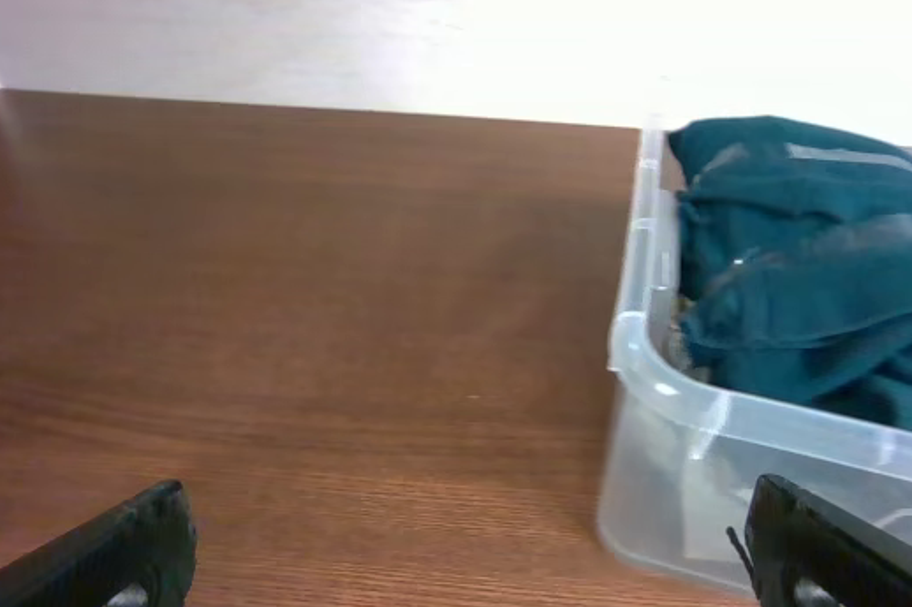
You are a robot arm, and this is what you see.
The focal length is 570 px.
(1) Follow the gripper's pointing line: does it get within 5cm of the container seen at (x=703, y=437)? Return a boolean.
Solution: False
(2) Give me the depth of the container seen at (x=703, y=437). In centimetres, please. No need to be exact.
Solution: The container seen at (x=703, y=437) sits about 17cm away.
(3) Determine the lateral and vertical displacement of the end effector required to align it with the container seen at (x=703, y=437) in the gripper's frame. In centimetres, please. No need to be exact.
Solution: Go 7cm to the right and 4cm down.
